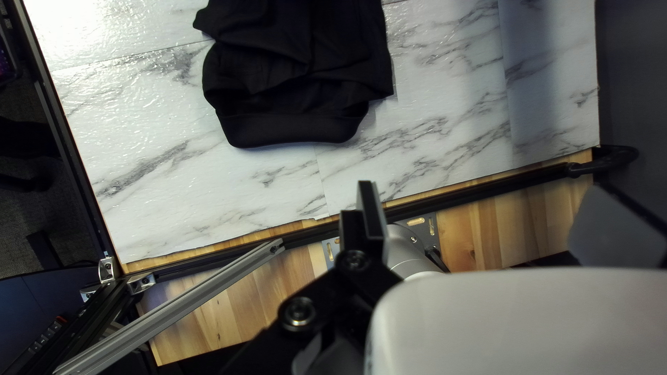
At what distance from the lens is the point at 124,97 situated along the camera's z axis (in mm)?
479

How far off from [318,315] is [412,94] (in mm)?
495

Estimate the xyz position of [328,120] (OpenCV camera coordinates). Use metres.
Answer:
(0.003, -0.092, 0.496)

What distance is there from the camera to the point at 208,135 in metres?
0.505

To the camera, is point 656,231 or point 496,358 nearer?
point 496,358

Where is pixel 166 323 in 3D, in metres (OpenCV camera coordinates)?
(-0.176, 0.149, 0.404)

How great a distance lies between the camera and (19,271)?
4.258 ft

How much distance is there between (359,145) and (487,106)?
0.681 feet

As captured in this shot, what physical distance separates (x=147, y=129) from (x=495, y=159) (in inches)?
20.29

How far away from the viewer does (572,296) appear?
71mm

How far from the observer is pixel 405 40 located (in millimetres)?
522

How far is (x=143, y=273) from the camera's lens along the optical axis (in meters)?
0.519

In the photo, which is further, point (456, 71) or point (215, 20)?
point (456, 71)

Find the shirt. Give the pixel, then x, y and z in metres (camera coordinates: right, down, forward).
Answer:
(298, 77), at (-0.036, -0.146, 0.481)

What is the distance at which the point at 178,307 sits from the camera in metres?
0.416

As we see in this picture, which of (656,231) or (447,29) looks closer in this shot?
(656,231)

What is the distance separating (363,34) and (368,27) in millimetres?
11

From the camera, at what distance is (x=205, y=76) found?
466 mm
